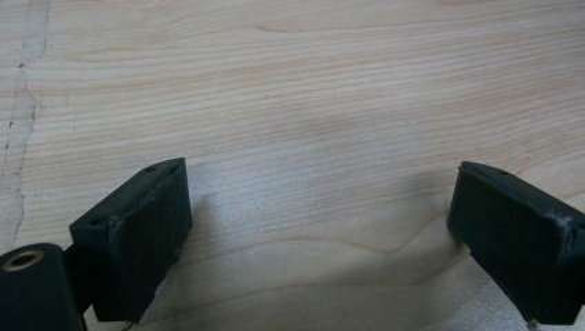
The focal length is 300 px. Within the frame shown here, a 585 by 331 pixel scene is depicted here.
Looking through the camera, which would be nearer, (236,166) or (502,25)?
(236,166)

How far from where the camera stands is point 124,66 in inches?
5.03

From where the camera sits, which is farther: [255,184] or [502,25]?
[502,25]

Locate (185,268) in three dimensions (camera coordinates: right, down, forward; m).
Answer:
(-0.032, 0.031, 0.089)

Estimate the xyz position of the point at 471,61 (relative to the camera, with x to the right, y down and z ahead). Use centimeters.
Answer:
(7.8, -4.6, 13.1)

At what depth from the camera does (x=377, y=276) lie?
0.309 ft

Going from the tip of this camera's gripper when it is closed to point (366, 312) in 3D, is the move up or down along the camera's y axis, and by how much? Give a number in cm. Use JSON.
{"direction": "down", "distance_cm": 3.7}

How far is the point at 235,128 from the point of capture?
11.6 cm

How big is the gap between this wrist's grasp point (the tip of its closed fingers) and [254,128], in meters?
0.03

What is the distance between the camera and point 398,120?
0.12 metres

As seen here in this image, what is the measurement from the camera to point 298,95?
12.2cm

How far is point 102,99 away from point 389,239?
12.3 centimetres

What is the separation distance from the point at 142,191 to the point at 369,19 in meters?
0.13

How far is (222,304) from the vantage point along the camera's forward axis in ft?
0.30

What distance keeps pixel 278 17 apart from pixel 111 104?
83mm

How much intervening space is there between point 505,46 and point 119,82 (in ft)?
0.56

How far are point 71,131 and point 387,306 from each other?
0.426 ft

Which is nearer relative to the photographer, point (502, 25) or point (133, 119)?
point (133, 119)

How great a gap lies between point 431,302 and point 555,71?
11.5cm

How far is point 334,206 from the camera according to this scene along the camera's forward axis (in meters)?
0.10

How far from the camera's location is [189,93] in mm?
123

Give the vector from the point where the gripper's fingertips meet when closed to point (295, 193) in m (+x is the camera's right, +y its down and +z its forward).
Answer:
(-0.008, 0.002, -0.008)

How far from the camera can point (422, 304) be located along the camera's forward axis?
9.1 centimetres

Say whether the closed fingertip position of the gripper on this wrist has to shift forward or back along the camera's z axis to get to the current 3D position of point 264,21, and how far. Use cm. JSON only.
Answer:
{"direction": "forward", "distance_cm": 2.6}

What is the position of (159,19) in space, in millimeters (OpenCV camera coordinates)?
(-62, -68, 138)
